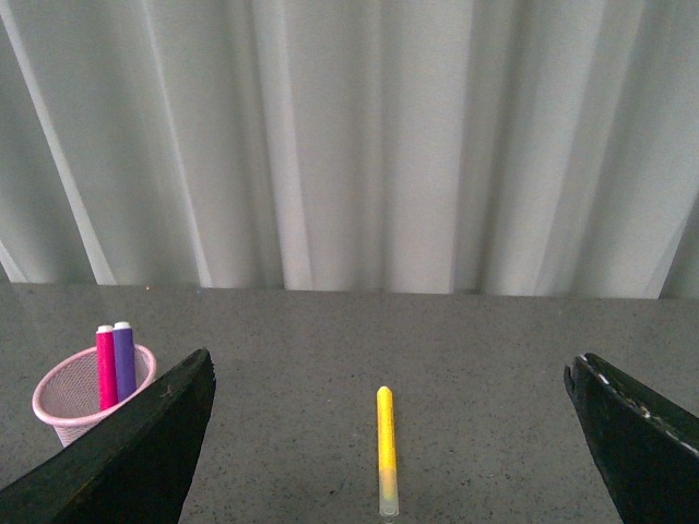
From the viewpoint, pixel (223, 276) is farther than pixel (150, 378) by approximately 30.7 cm.
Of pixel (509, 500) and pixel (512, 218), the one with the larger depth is pixel (512, 218).
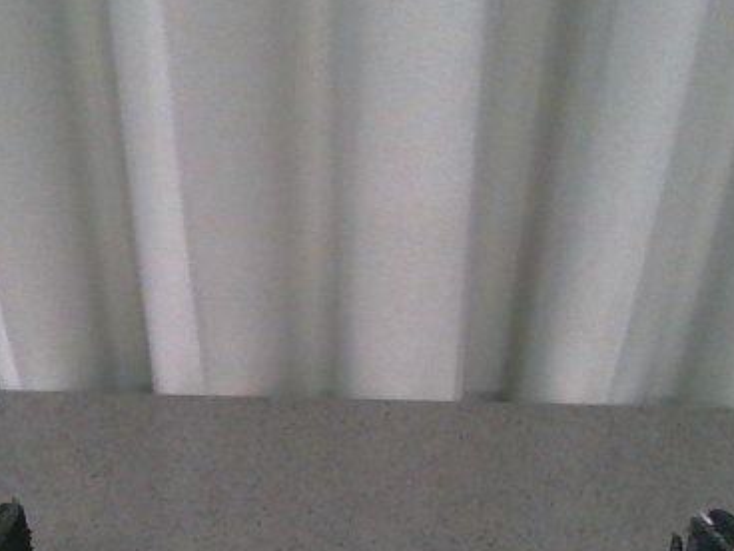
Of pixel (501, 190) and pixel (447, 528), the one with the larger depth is pixel (501, 190).
